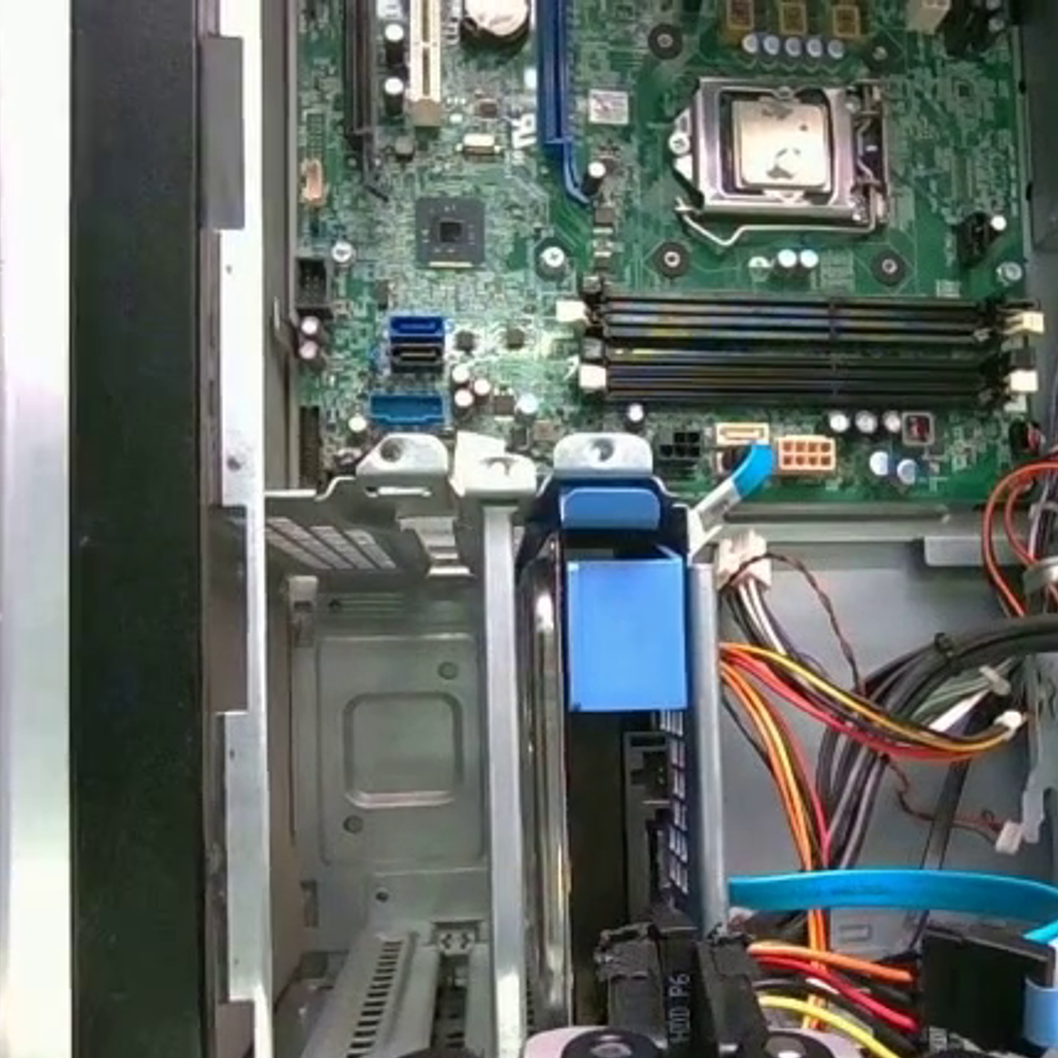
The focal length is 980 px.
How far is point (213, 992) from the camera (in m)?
0.148
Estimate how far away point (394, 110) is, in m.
0.313
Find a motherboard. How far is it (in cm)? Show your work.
Pixel: (708, 228)
Opposite edges: (297, 250), (1022, 250)
Size in the image = 1022 - 297 = 725 px
Actual size ~ 24.8 cm
Distance = focal length * actual size / size in the image = 980 * 24.8 / 725 = 33.5 cm
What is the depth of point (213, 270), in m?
0.155
